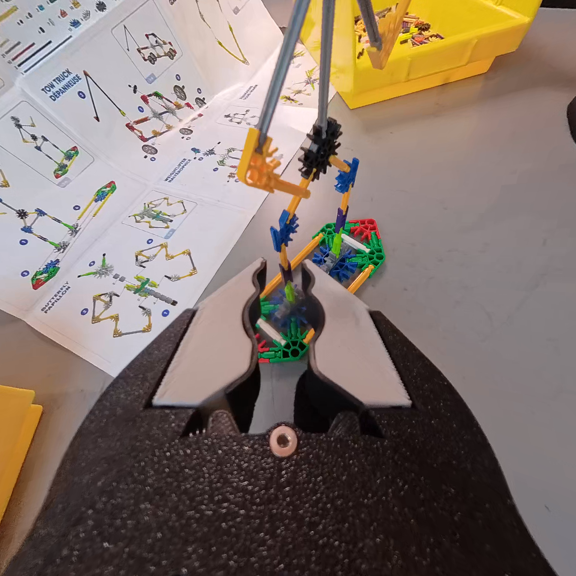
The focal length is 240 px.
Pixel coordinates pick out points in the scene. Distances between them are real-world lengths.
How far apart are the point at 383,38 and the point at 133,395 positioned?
144 millimetres

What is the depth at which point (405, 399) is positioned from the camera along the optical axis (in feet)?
0.212

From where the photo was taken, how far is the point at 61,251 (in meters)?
0.252

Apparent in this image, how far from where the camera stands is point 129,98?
0.975ft

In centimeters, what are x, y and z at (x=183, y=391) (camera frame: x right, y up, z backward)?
(-2.9, -2.8, -6.6)

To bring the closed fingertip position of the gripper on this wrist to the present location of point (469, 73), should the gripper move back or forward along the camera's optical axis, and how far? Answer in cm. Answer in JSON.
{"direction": "forward", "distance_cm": 15.9}

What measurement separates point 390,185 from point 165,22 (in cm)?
33.7

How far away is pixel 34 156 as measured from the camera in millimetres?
254

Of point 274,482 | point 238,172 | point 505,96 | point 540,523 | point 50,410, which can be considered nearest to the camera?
point 274,482

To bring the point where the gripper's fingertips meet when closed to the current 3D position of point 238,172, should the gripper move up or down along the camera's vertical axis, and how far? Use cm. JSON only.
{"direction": "up", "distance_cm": 1.9}

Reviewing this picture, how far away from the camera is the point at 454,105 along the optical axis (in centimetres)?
29.8

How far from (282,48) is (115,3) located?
14.14 inches

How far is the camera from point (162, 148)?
12.56 inches

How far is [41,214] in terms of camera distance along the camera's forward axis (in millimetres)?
258

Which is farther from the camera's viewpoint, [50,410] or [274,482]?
[50,410]

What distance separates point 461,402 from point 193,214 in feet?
0.893

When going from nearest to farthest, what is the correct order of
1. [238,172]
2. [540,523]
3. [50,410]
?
[238,172], [540,523], [50,410]

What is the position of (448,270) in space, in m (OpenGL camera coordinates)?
(0.133, 0.014, -0.199)

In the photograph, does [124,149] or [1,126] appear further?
[124,149]

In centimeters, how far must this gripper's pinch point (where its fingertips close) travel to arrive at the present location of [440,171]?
21.4

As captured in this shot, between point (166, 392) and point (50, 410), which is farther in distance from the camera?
point (50, 410)

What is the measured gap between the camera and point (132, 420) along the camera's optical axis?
0.059 m

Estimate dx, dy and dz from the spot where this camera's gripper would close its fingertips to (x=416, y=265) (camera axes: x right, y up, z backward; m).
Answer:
(0.109, 0.005, -0.053)

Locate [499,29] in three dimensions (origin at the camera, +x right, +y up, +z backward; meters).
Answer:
(0.232, 0.283, -0.265)

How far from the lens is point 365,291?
0.656 ft

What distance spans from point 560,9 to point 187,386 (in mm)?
711

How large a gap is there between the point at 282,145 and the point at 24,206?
28.8 centimetres
